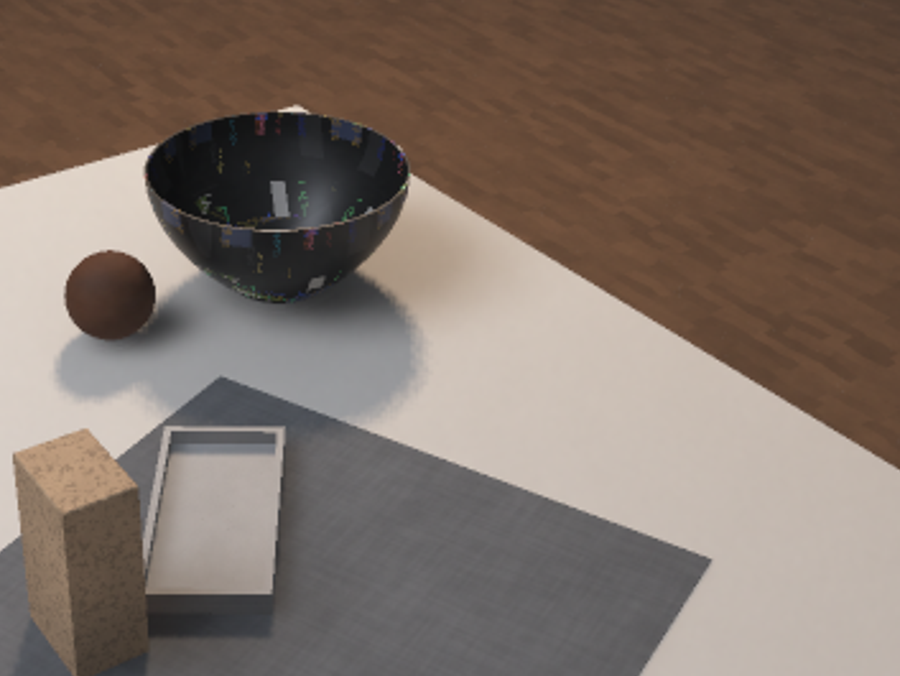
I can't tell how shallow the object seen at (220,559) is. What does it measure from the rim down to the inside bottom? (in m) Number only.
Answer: 0.009
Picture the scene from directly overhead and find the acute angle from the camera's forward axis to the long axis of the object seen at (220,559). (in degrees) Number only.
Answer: 4
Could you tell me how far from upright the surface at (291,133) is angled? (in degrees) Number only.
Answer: 13
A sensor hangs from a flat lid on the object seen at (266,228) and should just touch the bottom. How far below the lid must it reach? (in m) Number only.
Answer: 0.077
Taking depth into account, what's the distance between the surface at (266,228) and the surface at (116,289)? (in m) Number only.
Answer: 0.167
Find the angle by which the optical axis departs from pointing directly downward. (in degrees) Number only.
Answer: 57
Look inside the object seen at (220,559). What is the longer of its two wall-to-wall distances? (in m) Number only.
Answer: 0.133
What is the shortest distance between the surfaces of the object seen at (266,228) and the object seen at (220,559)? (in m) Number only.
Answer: 0.120
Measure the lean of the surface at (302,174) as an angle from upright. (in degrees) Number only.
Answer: 32
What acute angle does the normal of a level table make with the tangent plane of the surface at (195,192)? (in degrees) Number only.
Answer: 32
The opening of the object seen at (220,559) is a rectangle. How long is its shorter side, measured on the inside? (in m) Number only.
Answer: 0.060
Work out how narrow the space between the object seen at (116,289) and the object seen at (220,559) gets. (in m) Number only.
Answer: 0.101
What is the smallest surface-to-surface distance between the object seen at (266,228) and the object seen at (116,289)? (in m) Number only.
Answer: 0.025
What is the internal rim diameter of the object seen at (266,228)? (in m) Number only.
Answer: 0.172
